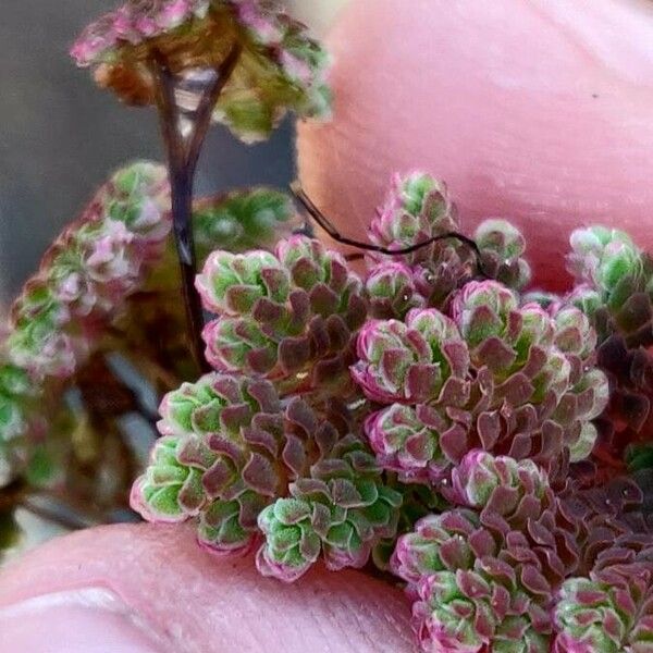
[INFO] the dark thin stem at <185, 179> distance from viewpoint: 5cm
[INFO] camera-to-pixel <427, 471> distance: 4cm
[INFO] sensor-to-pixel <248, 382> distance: 4cm
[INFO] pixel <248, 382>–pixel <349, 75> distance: 2cm
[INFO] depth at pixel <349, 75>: 6cm
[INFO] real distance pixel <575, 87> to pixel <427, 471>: 2cm
